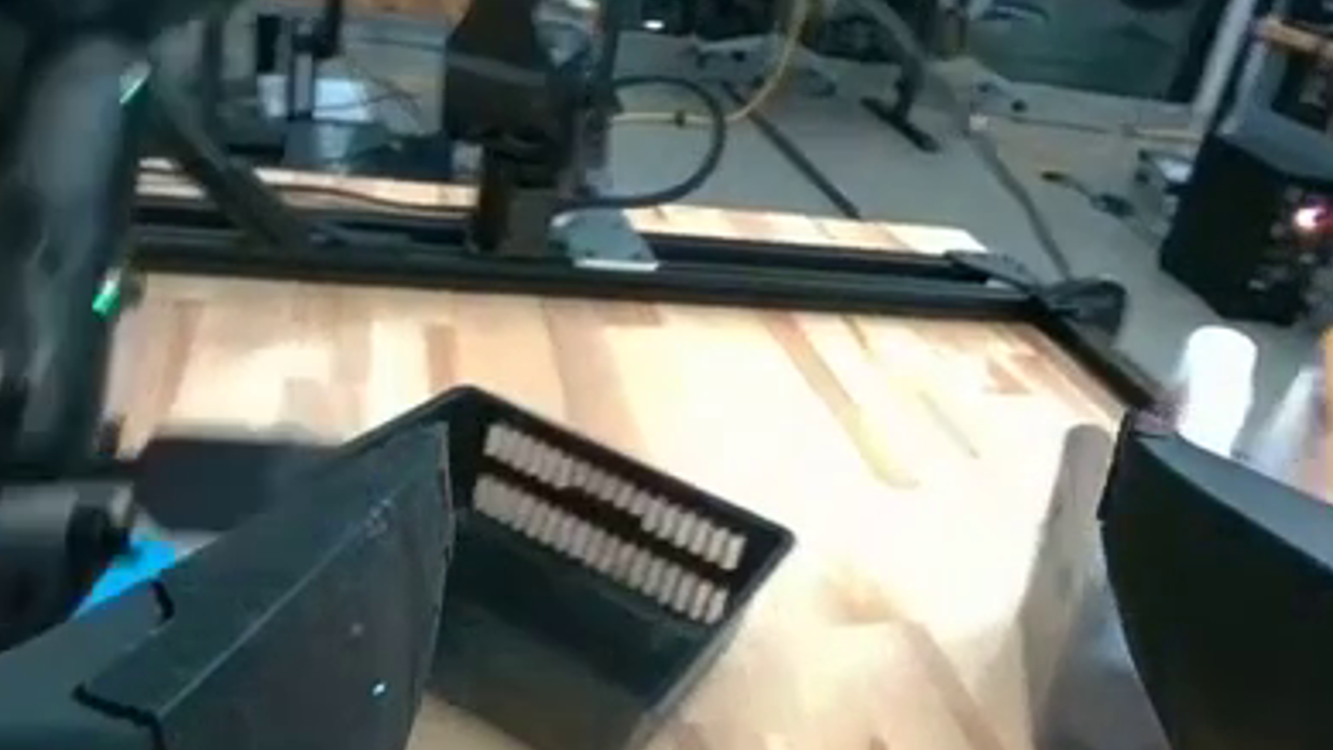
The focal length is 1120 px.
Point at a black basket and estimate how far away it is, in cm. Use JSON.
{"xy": [615, 566], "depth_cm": 43.3}
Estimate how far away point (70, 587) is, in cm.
26.0
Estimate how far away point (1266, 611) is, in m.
0.08
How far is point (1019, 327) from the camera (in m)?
0.77
